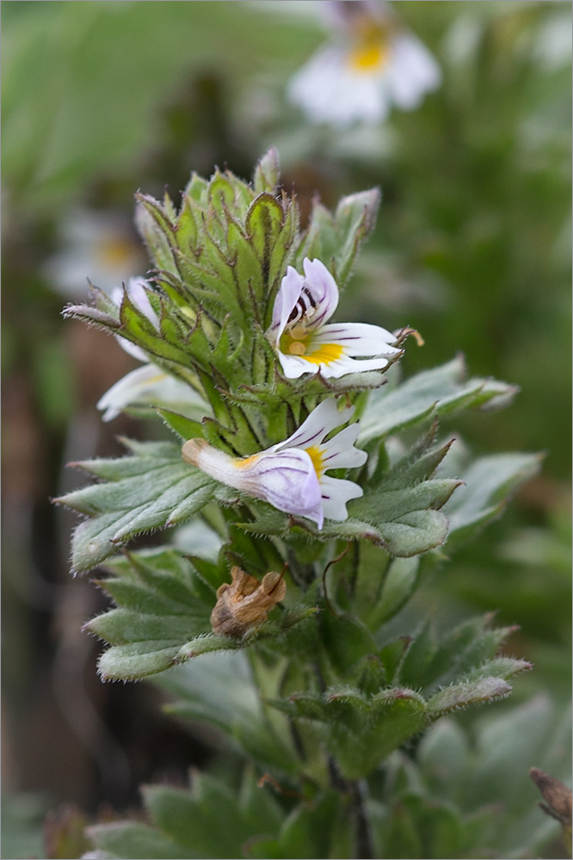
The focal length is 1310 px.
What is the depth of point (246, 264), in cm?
6.7
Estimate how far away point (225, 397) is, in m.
0.068
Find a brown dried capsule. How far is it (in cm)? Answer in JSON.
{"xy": [245, 601], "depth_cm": 6.4}
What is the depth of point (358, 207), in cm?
7.5
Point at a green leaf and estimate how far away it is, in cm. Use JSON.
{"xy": [168, 617], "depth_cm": 7.0}
